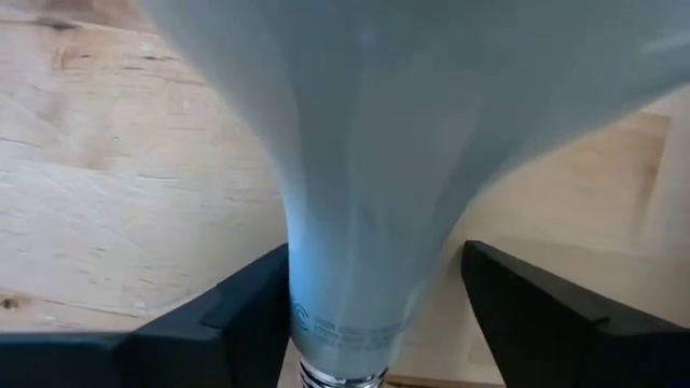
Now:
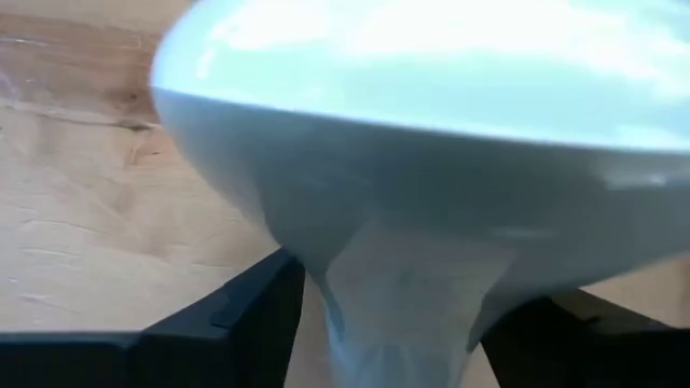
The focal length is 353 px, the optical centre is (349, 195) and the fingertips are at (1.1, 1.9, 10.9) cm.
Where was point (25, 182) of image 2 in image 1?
out of view
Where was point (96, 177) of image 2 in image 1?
[19, 83]
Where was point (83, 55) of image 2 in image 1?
out of view
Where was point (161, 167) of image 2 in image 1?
[92, 72]
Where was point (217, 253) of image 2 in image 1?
[163, 165]
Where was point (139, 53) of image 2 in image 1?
out of view
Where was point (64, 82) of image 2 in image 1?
out of view
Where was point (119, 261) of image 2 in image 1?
[56, 176]
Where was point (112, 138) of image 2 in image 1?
[33, 38]
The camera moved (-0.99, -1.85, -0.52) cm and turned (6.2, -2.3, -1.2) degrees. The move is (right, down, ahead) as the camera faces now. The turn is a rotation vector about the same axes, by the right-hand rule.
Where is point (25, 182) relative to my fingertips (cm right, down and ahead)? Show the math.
Match in image 1: out of view, so can't triangulate
Estimated depth ≈ 12.3 cm
Right of the camera ≈ -11.5 cm
Down from the camera ≈ -0.4 cm
From the fingertips = (right, down, depth) - fingertips = (-11.5, -0.4, 12.3) - (1.1, 1.9, 10.9) = (-12.6, -2.3, 1.4) cm
Would the fingertips close on that exact spot? no
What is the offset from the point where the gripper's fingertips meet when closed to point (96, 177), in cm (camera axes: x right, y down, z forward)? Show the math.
Match in image 1: (19, 83)
Lens distortion: small
Corrected for the turn = (19, 83) rotated by (-6.2, 2.3, 1.2) degrees = (55, 121)
Disparity in y = 121 - 177 = -56 px
Pixels from centre = 121 - 195 = -74 px
Depth = (focal length · move down - pixels from centre · move ahead) / disparity = (353 · (-1.85) - (-74) · (-0.52)) / (-56) = (-653.05 - 38.48) / (-56) = -691.53 / (-56) = 12.3 cm
Right of the camera = (x - centre x) · depth / focal length = (96 - 349) · 12.3 / 353 = -8.8 cm
Down from the camera = (y - centre y) · depth / focal length = (177 - 195) · 12.3 / 353 = -0.6 cm
From the fingertips = (right, down, depth) - fingertips = (-8.8, -0.6, 12.3) - (1.1, 1.9, 10.9) = (-9.9, -2.5, 1.4) cm
Would the fingertips close on that exact spot? no
